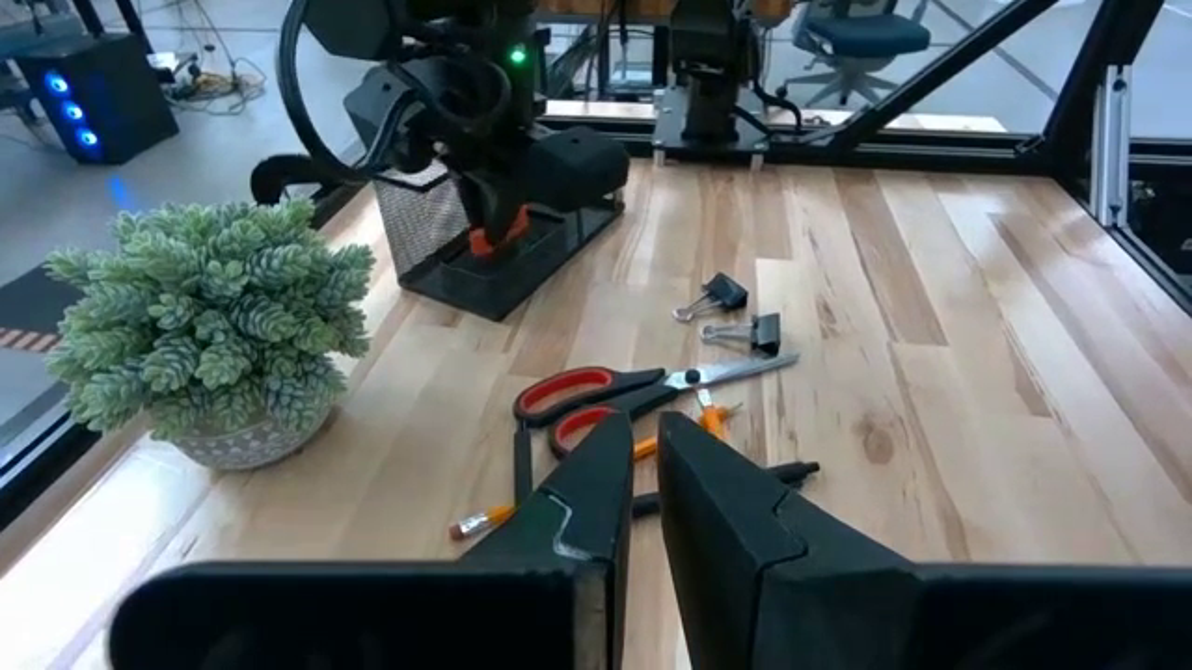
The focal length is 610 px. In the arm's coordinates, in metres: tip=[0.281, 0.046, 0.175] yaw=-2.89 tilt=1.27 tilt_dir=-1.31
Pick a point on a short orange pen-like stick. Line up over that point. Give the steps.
Short orange pen-like stick: pixel (488, 239)
Going straight down, the gripper lands: below the picture
Error right in the picture ~ -0.103 m
Error up in the picture ~ 0.355 m
Picture right, in the arm's axes = (cos(yaw), sin(yaw)) = (cos(-2.89), sin(-2.89)) = (-0.969, -0.249)
Picture up, in the arm's axes = (-sin(yaw), cos(yaw)) = (0.249, -0.969)
Move = error right * picture right + error up * picture up = -0.103 * (-0.969, -0.249) + 0.355 * (0.249, -0.969) = (0.188, -0.318) m
Target = tip + move = (0.281, 0.046) + (0.188, -0.318) = (0.469, -0.272) m
Distance to move = sqrt(0.188**2 + (-0.318)**2) = 0.369 m
Lined up before moving (within 0.02 m)? 0.369 >= 0.02, so no
